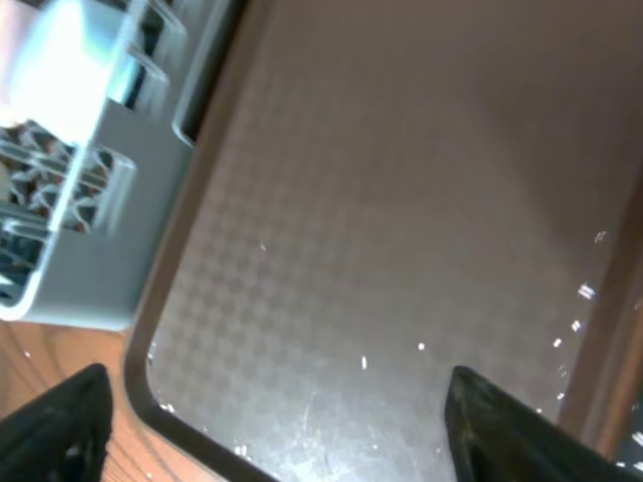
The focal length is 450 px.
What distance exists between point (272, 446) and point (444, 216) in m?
0.190

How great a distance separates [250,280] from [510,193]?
18.2 cm

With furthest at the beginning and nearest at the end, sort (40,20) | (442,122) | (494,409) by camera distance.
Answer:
1. (40,20)
2. (442,122)
3. (494,409)

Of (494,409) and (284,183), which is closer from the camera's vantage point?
(494,409)

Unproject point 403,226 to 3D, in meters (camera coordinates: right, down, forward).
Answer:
(0.052, -0.009, 0.299)

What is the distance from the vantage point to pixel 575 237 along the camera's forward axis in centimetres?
26.6

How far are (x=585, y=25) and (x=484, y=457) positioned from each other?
0.954ft

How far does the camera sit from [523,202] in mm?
278

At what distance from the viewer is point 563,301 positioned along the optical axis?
26.2 cm

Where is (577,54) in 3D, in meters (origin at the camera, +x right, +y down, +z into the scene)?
(0.151, -0.111, 0.283)

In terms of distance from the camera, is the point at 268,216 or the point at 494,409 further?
the point at 268,216

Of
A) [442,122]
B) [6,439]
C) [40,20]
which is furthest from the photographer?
[40,20]

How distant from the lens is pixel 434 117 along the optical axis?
12.04 inches

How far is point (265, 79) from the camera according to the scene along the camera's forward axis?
0.358 m

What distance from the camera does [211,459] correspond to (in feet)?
1.023

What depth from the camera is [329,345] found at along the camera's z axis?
0.989 ft

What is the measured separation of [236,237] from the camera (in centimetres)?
34.1

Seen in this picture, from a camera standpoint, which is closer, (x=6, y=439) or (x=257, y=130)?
(x=6, y=439)

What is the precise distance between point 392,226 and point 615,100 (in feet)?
0.465

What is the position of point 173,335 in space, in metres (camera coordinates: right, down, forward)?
(-0.117, 0.075, 0.345)

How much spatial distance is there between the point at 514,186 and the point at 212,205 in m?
0.215

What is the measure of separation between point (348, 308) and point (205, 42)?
233 millimetres

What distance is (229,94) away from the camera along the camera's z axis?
36.2cm
